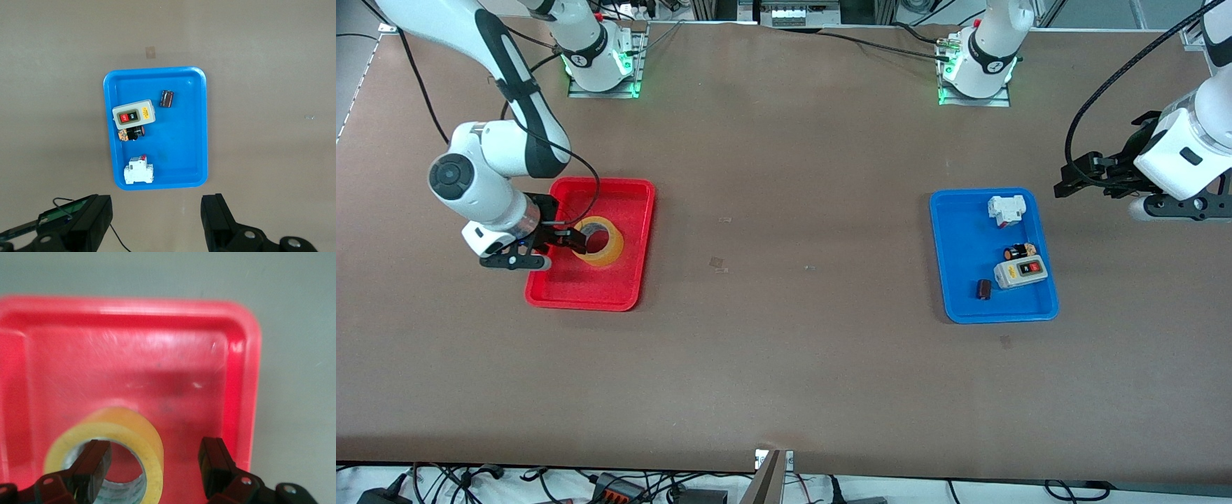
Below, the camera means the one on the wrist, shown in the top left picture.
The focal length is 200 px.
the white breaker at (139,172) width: 7.9 centimeters
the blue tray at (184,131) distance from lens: 57.4 centimeters
